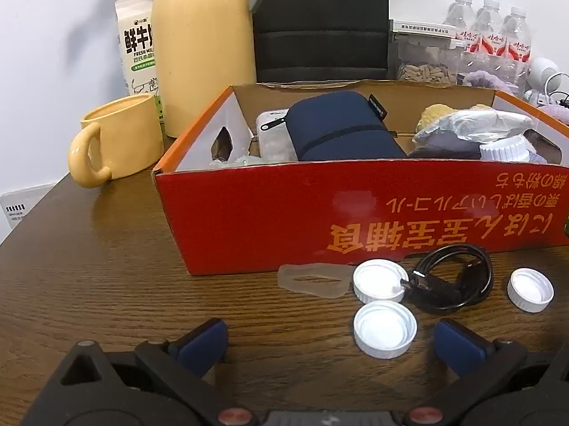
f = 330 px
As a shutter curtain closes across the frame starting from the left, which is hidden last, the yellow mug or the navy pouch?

the navy pouch

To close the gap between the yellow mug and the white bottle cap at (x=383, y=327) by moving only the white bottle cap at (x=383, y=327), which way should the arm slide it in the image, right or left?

left

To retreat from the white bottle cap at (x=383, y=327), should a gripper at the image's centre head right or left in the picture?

left

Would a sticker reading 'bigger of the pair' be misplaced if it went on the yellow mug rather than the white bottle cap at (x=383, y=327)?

no

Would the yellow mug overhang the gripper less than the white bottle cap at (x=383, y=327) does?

no

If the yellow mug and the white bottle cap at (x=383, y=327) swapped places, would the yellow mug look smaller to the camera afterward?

no

